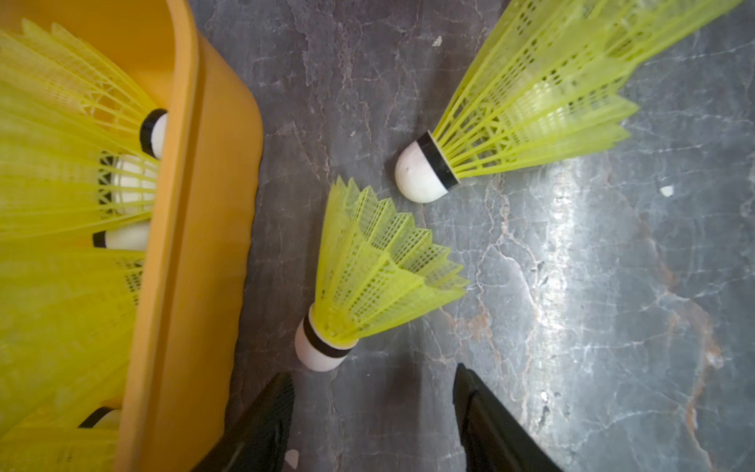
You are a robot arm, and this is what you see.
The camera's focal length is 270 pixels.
In the pointing direction, the distance still to close between the jaws and the shuttlecock at (536,109) is 1.6 inches.
Distance from the fingertips to the shallow orange-yellow plastic storage box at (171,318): 2.9 inches.
In the wrist camera view, aligning the jaws with the shuttlecock at (536,109) takes a move of 2.3 inches right and 3.3 inches up.
